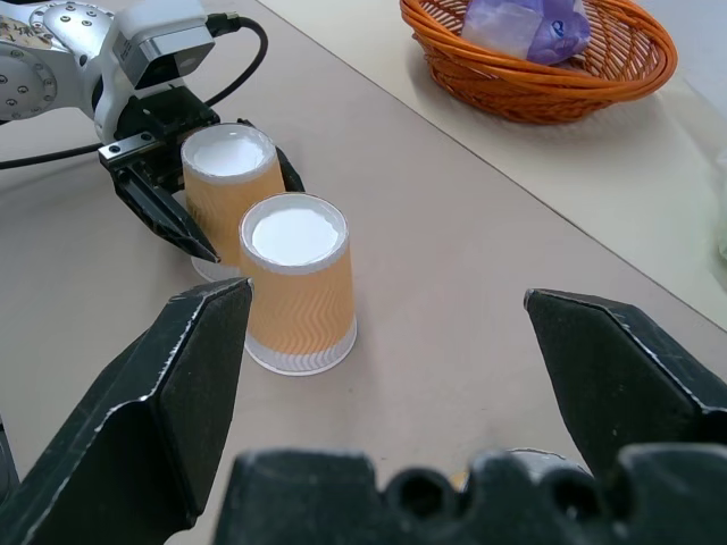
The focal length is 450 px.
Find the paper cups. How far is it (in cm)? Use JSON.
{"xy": [293, 284], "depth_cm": 21.3}
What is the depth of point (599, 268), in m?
0.335
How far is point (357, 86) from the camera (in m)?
0.481
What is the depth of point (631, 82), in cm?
40.7
